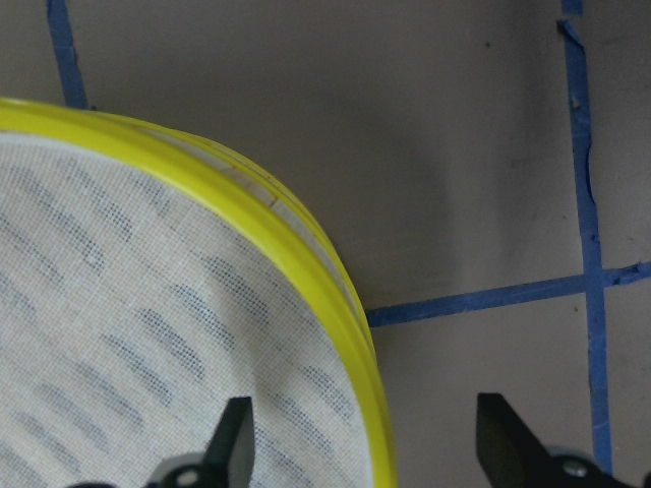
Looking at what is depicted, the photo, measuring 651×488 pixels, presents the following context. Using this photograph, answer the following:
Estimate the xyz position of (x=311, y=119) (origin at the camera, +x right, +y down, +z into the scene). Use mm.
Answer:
(-8, -61, 230)

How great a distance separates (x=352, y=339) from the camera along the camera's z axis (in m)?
0.12

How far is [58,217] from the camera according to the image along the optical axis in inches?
5.65

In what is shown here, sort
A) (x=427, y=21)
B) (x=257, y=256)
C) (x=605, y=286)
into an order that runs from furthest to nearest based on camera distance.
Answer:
(x=605, y=286) → (x=427, y=21) → (x=257, y=256)

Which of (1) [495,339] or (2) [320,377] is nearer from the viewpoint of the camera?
(2) [320,377]

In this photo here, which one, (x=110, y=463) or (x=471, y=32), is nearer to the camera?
(x=110, y=463)

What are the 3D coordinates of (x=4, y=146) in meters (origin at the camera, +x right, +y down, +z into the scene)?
(-0.088, -0.026, 0.128)

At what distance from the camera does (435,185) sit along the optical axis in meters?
0.24

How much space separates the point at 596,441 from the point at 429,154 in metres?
0.19

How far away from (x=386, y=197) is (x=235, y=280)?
0.11 metres

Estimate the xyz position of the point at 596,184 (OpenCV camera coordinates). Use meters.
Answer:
(0.137, -0.030, 0.240)

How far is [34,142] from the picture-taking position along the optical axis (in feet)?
0.39

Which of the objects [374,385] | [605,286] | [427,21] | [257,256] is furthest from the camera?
[605,286]

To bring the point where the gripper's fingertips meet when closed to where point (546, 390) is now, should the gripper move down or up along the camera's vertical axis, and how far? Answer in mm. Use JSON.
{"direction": "down", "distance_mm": 23}

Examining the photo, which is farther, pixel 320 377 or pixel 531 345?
pixel 531 345

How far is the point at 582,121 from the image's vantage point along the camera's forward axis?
9.24 inches

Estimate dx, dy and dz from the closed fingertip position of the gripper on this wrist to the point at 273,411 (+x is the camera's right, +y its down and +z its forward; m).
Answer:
(-0.030, -0.001, 0.001)

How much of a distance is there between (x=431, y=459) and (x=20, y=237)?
0.23m

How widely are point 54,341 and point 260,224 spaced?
9.3 centimetres

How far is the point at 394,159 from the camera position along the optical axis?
0.769 feet

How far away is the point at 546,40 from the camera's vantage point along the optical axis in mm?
228

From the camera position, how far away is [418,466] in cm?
26.4

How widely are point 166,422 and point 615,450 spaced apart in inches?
9.79

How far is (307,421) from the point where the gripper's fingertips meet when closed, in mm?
19

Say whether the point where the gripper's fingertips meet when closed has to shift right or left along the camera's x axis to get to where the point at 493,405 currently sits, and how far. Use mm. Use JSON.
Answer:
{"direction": "right", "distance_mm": 37}

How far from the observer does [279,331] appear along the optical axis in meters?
0.16
